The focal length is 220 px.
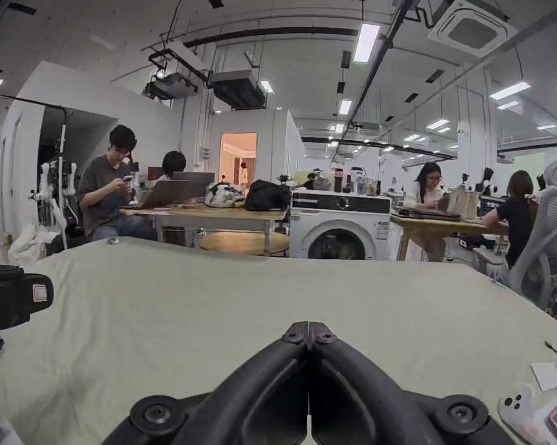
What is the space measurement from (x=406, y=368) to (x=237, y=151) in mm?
6836

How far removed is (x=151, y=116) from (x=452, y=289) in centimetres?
630.8

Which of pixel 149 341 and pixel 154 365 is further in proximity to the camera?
pixel 149 341

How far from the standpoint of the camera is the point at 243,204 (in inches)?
51.35

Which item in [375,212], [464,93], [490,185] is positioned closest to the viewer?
[375,212]

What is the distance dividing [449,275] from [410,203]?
1.20 m

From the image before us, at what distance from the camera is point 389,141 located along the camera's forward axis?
737.0 centimetres

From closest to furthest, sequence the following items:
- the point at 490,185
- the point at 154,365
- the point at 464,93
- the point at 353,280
the point at 154,365
the point at 353,280
the point at 490,185
the point at 464,93

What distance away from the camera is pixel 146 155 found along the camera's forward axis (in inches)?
182.89

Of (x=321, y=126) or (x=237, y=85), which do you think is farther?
(x=321, y=126)

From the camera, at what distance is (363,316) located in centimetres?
48.1

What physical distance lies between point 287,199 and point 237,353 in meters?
0.96

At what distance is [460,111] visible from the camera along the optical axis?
4324 millimetres

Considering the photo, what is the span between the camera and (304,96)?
7.02m

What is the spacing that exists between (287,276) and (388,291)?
1.133 feet

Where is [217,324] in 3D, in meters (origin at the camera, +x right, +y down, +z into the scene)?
(-0.142, 0.226, 0.449)

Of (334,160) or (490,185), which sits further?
(334,160)

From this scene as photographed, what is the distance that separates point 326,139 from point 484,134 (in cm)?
532.4

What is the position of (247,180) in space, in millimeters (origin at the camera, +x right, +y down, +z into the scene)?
(-961, -1278, 6611)

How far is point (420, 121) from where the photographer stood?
6442 mm

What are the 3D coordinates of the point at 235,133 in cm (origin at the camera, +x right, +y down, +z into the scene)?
(-128.1, -255.8, 601.1)

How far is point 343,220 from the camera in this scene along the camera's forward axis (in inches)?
47.13

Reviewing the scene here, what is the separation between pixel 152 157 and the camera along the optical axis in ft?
15.93
